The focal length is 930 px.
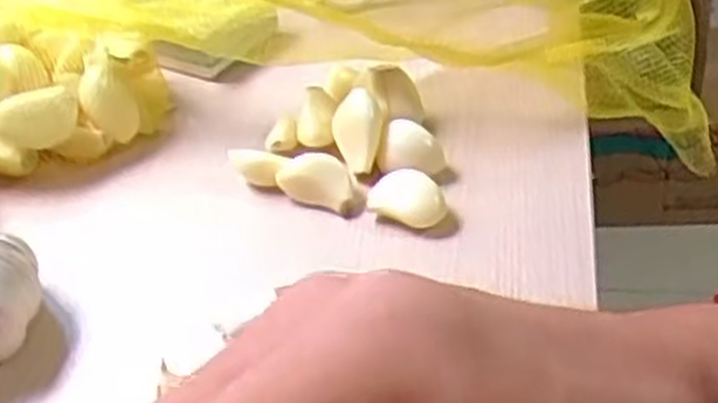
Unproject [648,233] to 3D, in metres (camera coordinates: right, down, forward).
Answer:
(0.455, 0.049, 1.436)

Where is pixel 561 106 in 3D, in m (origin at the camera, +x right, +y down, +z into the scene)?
(0.071, -0.033, 0.325)

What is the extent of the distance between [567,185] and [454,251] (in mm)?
47

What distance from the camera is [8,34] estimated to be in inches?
12.53

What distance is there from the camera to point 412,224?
277mm

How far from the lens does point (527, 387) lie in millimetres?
139

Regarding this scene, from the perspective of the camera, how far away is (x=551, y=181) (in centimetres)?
29.2

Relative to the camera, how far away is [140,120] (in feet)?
1.083

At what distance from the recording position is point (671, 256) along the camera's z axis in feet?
4.725

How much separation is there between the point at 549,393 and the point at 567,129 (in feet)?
0.614

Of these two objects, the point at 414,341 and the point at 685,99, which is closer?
the point at 414,341

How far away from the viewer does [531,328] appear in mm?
149

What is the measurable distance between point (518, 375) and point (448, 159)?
16.9 centimetres

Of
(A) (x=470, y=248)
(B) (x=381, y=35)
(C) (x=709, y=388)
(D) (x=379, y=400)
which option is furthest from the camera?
(B) (x=381, y=35)

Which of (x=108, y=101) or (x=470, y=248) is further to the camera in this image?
(x=108, y=101)

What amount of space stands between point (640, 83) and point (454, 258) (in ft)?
0.368

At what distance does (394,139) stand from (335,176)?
0.024m

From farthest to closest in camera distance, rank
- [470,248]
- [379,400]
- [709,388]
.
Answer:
1. [470,248]
2. [709,388]
3. [379,400]

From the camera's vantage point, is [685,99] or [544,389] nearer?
[544,389]

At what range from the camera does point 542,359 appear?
0.144m

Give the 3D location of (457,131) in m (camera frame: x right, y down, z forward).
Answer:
(0.034, -0.024, 0.317)

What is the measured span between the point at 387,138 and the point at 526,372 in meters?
0.164

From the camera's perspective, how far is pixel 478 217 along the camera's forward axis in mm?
281
